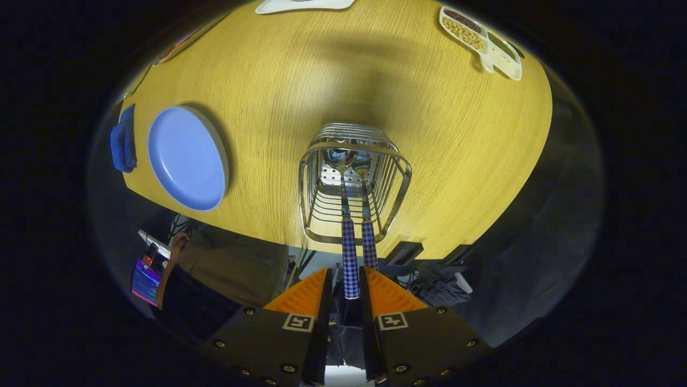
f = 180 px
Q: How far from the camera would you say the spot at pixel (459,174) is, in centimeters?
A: 22.7 centimeters
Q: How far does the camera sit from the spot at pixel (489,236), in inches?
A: 12.6 inches
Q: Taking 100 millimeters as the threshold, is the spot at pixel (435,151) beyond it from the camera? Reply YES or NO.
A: YES
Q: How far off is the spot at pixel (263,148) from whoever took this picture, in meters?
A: 0.205 meters
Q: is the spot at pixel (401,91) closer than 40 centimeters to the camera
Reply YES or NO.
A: YES
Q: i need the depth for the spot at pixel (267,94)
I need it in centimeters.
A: 15.6 centimeters
